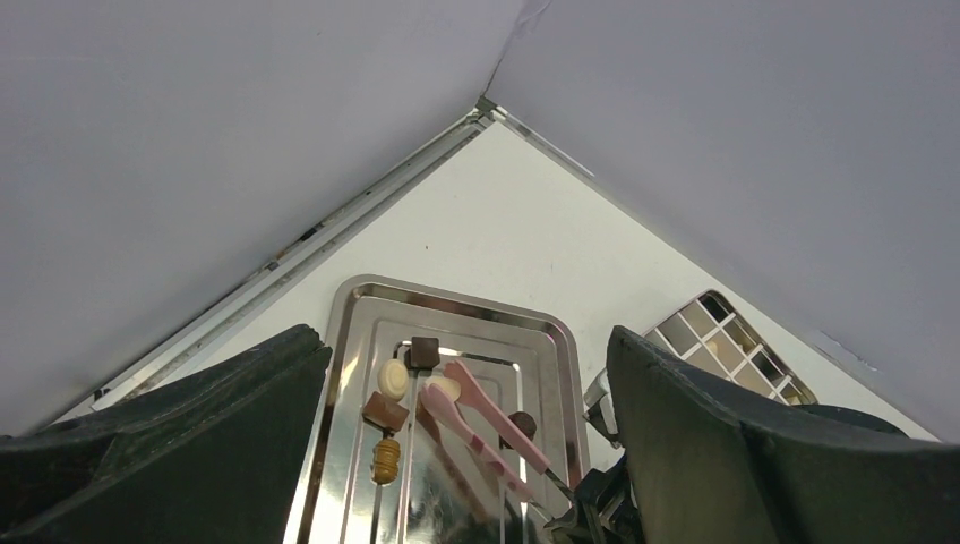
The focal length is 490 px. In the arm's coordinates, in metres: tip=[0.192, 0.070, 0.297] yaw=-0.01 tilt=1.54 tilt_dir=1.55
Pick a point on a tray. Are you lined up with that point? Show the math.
Tray: pixel (448, 503)
Spot straight below the gripper: (331, 520)
Error right in the image ~ 0.092 m
Error up in the image ~ 0.021 m
Image right, in the arm's axes = (cos(yaw), sin(yaw)) = (cos(-0.01), sin(-0.01)) = (1.000, -0.010)
Image up, in the arm's axes = (-sin(yaw), cos(yaw)) = (0.010, 1.000)
Move = error right * image right + error up * image up = 0.092 * (1.000, -0.010) + 0.021 * (0.010, 1.000) = (0.092, 0.020) m
Target = tip + move = (0.192, 0.070) + (0.092, 0.020) = (0.284, 0.090) m
Distance to move = sqrt(0.092**2 + 0.020**2) = 0.094 m
Lined up (within 0.02 m)? 0.094 >= 0.02, so no
